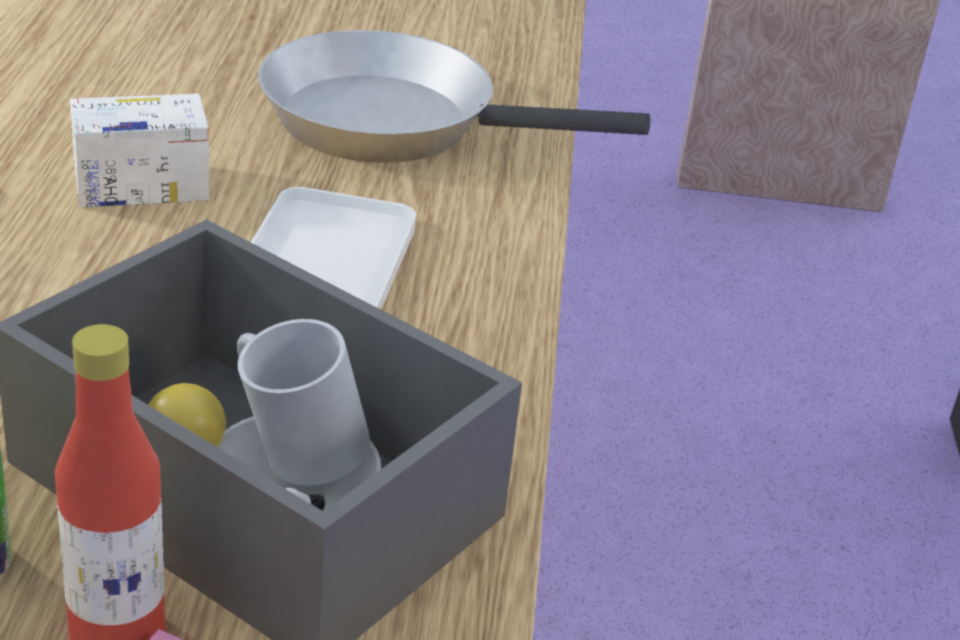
1. what is distance of the bottle near (x=109, y=501) to the camera
Measure in cm.
I'd say 89 cm.
2. Find the distance between the spot at (x=207, y=556) and the camera. Measure in cm.
About 100 cm.
3. distance camera the mug near (x=309, y=415)
Measure in cm.
Estimated at 104 cm.
